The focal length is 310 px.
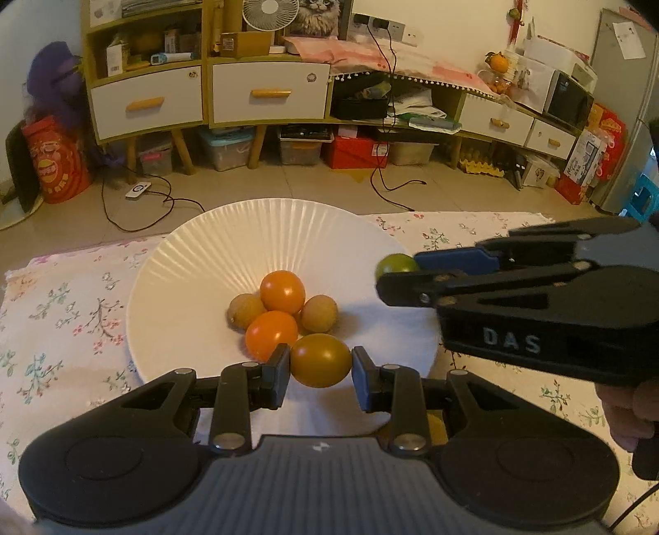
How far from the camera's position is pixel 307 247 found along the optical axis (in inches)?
10.19

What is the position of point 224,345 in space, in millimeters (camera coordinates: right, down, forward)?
(-64, 43, 197)

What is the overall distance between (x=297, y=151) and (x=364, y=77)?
0.35 metres

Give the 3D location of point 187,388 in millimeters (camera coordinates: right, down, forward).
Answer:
(-41, 33, 84)

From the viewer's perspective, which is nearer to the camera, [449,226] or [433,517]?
[433,517]

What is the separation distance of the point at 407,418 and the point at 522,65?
5.615 feet

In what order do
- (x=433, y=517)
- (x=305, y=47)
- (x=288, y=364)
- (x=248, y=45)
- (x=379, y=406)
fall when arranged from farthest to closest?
(x=305, y=47)
(x=248, y=45)
(x=288, y=364)
(x=379, y=406)
(x=433, y=517)

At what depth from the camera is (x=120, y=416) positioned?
0.196ft

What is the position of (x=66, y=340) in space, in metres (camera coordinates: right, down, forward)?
(-0.203, 0.047, 0.180)

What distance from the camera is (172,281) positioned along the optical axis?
203mm

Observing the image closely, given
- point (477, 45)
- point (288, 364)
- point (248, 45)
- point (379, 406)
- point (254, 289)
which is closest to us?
point (379, 406)

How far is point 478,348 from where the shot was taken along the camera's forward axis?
9.5 centimetres

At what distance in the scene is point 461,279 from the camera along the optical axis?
4.51 inches

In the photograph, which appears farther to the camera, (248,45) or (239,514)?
(248,45)

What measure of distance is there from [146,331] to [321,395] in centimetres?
11.4

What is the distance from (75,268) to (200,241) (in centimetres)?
15.0

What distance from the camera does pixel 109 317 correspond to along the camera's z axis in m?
0.20

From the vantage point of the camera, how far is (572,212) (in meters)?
1.23

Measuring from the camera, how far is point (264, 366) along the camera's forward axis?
0.12m

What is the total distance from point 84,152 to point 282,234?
1.10 m

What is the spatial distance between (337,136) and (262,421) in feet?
3.38

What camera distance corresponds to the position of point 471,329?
3.77 inches

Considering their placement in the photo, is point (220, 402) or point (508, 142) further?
point (508, 142)
